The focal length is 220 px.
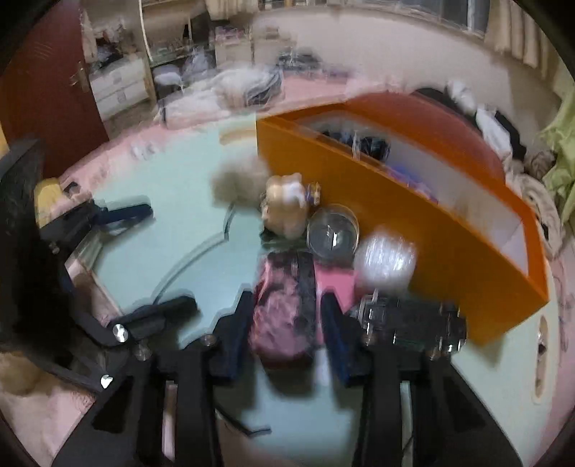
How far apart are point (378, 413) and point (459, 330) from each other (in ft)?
0.250

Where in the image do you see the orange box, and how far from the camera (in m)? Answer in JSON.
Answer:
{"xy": [413, 216], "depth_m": 0.101}

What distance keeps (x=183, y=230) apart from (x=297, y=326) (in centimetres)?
11.2

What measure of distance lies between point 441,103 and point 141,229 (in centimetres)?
108.5

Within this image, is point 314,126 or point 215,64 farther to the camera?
point 215,64

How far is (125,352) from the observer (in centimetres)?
6.7

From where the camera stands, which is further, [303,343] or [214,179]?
[214,179]

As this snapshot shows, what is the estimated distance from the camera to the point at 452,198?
169 mm

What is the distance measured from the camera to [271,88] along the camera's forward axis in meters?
0.782

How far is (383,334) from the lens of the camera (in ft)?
0.278

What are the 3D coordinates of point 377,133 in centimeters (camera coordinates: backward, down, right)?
(-20.0, -11.3, 9.7)

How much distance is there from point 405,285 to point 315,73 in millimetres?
1517

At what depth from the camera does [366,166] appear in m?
0.108

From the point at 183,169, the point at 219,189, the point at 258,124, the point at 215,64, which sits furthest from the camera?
the point at 215,64

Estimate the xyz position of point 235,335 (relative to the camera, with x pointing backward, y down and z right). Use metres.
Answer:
(-0.077, 0.035, -0.019)

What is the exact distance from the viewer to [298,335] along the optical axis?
0.274 feet

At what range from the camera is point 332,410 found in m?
0.081

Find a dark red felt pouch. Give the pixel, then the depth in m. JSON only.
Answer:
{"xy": [284, 313], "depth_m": 0.090}

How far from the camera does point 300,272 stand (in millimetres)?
105
